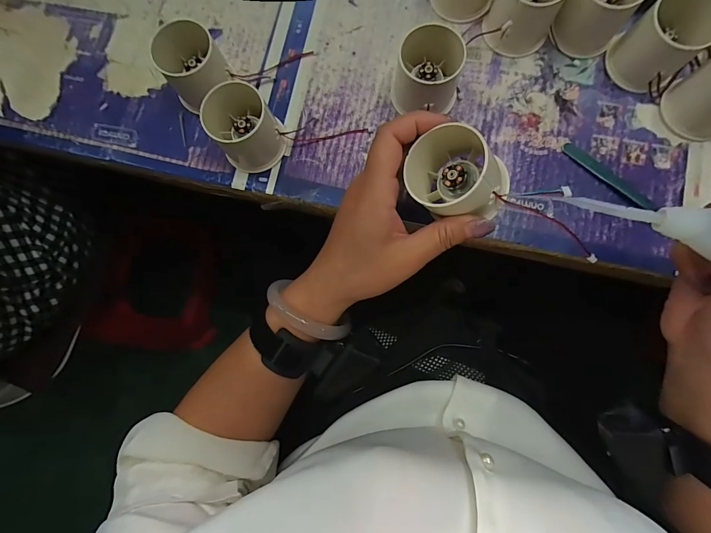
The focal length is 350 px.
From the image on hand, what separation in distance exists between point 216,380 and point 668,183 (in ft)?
1.32

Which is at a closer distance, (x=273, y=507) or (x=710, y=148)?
(x=273, y=507)

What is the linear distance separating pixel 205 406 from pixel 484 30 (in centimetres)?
40.1

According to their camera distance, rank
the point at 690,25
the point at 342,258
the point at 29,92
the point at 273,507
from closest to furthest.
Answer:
1. the point at 273,507
2. the point at 342,258
3. the point at 690,25
4. the point at 29,92

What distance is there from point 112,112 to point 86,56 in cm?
6.6

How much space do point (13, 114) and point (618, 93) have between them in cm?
55.7

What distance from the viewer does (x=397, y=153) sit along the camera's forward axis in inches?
8.34

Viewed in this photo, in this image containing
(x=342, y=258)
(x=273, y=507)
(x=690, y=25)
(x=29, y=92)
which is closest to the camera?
(x=273, y=507)

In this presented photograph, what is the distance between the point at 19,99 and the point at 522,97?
472 millimetres

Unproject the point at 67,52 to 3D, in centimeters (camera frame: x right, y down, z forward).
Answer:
(-28.0, -20.8, 33.7)

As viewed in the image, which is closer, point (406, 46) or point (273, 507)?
point (273, 507)

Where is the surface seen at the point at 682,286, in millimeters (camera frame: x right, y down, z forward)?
(211, 13, 223)

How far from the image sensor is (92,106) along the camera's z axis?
0.33 metres

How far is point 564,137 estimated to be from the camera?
29.4cm

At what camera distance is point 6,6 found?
0.35m

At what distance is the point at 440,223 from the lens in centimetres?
21.7

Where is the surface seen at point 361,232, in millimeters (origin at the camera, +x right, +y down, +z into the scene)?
(4, -21, 215)

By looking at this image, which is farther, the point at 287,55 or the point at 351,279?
the point at 287,55

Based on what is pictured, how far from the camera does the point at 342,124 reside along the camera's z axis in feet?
1.02

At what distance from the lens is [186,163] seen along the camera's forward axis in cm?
31.2

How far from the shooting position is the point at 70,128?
0.32m

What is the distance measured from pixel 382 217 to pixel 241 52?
24.0 cm

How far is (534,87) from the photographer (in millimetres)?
303
